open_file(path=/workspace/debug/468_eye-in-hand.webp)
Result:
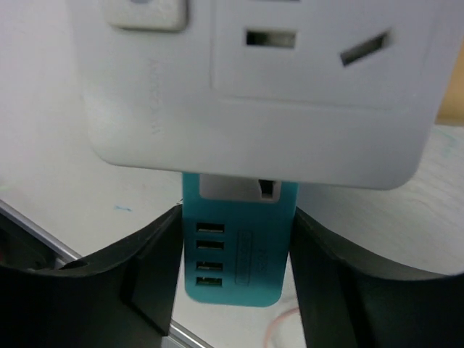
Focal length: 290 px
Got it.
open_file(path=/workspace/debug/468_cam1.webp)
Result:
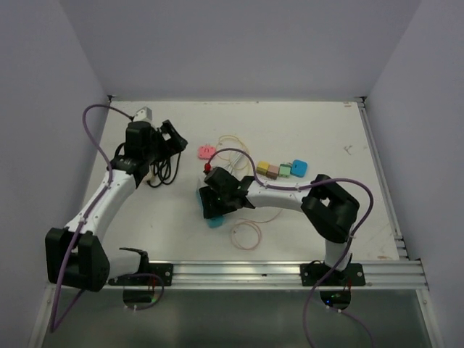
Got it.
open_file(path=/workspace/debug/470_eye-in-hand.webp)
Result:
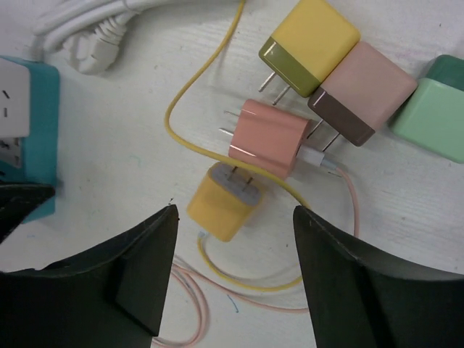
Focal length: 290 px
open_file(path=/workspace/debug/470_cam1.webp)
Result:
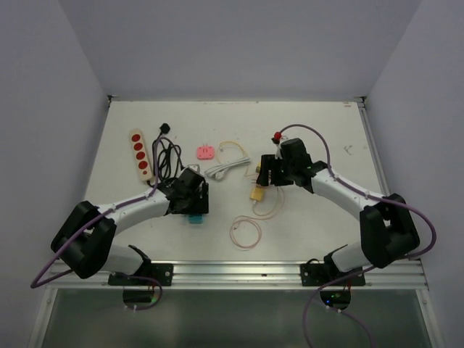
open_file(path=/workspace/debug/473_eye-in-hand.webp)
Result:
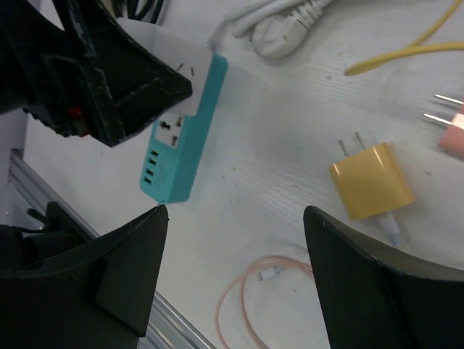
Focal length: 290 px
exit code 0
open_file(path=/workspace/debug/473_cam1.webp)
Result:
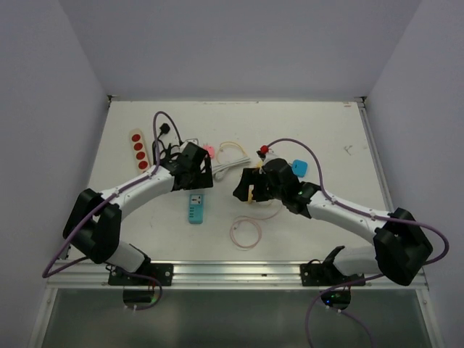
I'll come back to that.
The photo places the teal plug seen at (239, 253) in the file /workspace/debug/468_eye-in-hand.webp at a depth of 12.4 cm.
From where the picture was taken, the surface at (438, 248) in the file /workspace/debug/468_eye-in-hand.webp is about 14.0 cm away.
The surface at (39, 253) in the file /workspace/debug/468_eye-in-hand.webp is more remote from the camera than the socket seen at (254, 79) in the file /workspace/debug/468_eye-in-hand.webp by 19.4 cm.
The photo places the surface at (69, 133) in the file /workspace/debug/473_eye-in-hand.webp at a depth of 17.5 cm.
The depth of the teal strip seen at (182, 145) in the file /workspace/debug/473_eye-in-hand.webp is 27.5 cm.
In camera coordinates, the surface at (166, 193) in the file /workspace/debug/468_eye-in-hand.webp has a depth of 18.8 cm.
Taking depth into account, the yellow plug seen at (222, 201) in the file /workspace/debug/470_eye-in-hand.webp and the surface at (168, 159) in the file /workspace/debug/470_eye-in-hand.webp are 7.1 cm apart.
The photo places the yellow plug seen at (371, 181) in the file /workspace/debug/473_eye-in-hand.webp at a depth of 18.4 cm.
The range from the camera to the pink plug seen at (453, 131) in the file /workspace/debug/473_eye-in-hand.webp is 16.0 cm.
